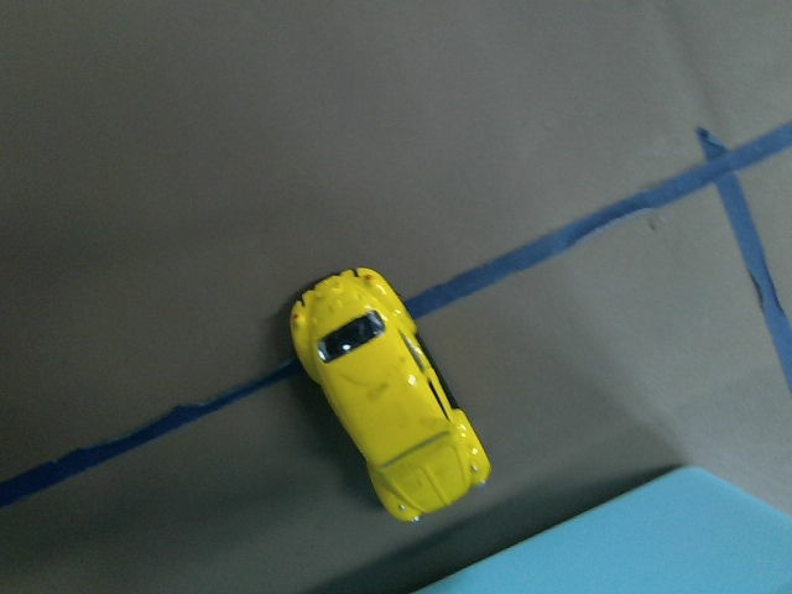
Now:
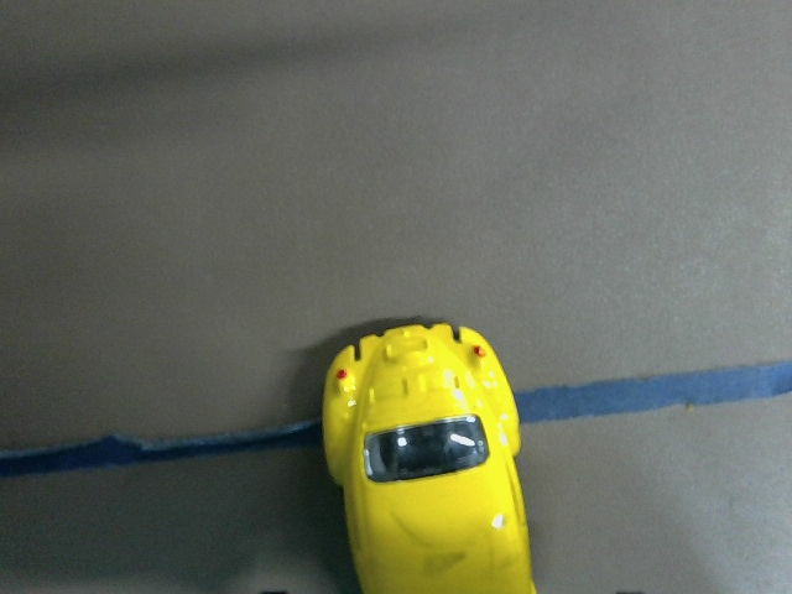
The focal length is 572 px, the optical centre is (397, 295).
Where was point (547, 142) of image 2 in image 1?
[372, 146]
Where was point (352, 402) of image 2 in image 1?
[305, 329]
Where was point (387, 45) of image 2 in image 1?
[260, 123]
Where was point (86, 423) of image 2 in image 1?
[161, 402]
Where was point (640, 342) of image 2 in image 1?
[472, 243]
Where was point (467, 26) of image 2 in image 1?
[301, 97]
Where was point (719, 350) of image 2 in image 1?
[523, 232]
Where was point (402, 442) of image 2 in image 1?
[336, 337]
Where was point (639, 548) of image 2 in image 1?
[523, 371]
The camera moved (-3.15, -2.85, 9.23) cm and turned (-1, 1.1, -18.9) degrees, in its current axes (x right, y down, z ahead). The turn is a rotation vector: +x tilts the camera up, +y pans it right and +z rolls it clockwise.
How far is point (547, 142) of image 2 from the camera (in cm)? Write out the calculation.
Same point in image 1: (372, 146)
Lens distortion: small
Without the rotation = (372, 146) rotated by (1, -1.1, 18.9) degrees = (413, 134)
Disparity in x = 413 - 547 = -134 px
Pixels from centre = 413 - 397 = 16 px
Depth = (focal length * move right - pixels from centre * move ahead) / disparity = (572 * (-3.15) - 16 * 9.23) / (-134) = (-1801.8 - 147.68) / (-134) = -1949.48 / (-134) = 14.5 cm
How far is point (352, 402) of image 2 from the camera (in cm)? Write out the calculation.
Same point in image 1: (305, 329)
Lens distortion: small
Without the rotation = (305, 329) rotated by (1, -1.1, 18.9) degrees = (289, 286)
Disparity in y = 286 - 402 = -116 px
Pixels from centre = 286 - 295 = -9 px
Depth = (focal length * move down - pixels from centre * move ahead) / disparity = (572 * (-2.85) - (-9) * 9.23) / (-116) = (-1630.2 - (-83.07)) / (-116) = -1547.13 / (-116) = 13.3 cm
